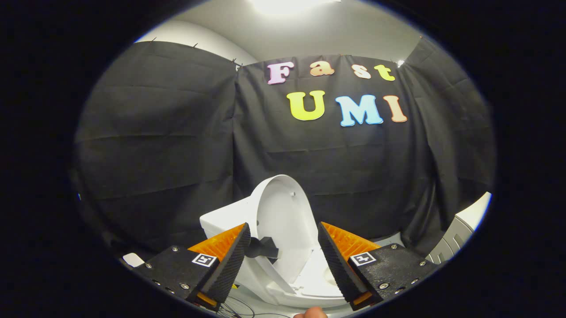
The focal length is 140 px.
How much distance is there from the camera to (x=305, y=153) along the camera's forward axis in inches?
44.16

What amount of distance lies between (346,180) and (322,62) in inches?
56.01

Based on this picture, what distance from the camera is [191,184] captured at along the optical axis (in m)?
0.78

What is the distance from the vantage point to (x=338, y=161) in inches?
41.67

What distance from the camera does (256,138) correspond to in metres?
1.18

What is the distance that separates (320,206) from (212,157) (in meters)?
0.92

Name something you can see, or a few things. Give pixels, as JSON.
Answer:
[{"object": "bowl", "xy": [309, 282]}]

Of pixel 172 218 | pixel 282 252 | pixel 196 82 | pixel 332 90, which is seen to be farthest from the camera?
pixel 332 90

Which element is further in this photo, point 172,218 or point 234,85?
point 234,85

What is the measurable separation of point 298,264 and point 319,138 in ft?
3.25

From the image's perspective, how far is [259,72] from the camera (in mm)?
1277

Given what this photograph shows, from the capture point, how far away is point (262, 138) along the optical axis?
3.818ft

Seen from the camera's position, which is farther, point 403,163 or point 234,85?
point 234,85

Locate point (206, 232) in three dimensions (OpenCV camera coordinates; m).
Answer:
(-0.188, 0.181, 0.264)

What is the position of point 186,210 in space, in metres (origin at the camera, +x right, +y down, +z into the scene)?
(-0.638, 0.335, 0.710)

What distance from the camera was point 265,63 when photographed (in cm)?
128.8

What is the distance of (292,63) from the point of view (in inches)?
48.44

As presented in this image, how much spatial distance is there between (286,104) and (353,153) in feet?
2.47
